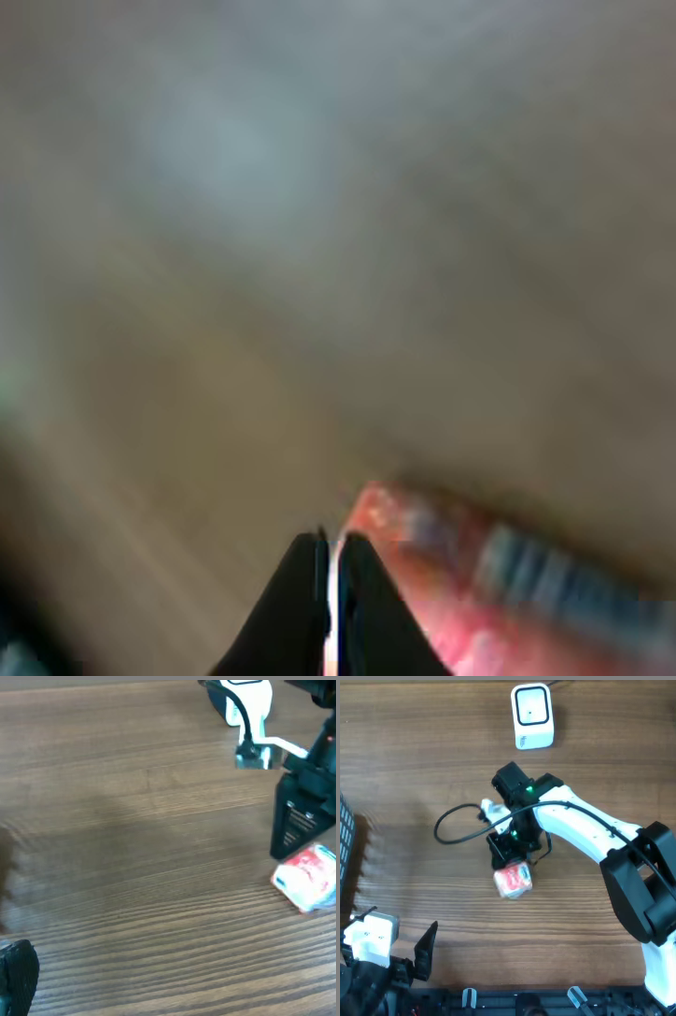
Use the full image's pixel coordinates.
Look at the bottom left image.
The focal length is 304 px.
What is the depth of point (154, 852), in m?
0.360
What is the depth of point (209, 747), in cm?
49.4
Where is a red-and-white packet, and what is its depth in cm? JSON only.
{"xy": [313, 878], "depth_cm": 31.2}
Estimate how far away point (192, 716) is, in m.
0.548
